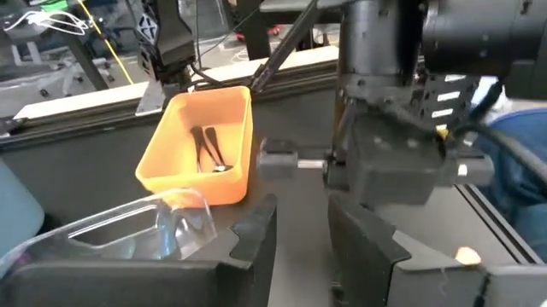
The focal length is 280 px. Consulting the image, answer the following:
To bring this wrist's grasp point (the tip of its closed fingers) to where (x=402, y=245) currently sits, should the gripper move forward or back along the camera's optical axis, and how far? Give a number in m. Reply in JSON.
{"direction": "back", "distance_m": 0.045}

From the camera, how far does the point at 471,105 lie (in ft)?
1.994

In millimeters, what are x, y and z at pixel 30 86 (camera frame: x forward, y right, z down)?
(2576, -2312, -657)

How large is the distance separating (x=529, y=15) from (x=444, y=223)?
0.229 m

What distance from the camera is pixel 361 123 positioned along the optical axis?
0.589 ft

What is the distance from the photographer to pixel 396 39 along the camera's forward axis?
177mm

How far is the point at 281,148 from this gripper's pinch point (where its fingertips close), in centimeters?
11.3

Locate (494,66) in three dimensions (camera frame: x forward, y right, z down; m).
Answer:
(0.147, 0.118, -0.048)

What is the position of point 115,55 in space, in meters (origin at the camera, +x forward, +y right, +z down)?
(2.578, -1.505, -0.946)

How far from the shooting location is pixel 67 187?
43.1 cm

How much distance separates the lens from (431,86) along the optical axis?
551 mm

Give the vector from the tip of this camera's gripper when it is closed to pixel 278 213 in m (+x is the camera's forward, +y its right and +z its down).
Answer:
(0.233, -0.007, 0.052)

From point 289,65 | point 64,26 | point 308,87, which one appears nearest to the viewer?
point 308,87

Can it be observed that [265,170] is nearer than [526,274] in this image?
No

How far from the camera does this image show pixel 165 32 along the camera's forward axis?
0.414m

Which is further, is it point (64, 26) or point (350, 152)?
point (64, 26)

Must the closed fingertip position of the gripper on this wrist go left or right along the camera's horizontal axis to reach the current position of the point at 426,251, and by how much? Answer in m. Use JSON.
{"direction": "right", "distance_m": 0.024}

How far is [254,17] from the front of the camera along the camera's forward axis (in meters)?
0.819

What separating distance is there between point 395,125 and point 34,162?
59.7 cm

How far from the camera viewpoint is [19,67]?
2.446 m

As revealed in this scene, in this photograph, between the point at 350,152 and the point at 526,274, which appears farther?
the point at 350,152

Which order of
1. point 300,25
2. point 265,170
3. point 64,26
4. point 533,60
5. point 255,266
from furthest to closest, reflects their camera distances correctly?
point 64,26 > point 300,25 > point 265,170 > point 533,60 > point 255,266

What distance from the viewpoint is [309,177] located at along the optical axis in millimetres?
376

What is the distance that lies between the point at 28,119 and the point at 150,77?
32.6 centimetres

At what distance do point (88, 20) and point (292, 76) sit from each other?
2082mm

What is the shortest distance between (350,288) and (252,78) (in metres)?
0.465

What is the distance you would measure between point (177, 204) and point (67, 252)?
10.2 cm
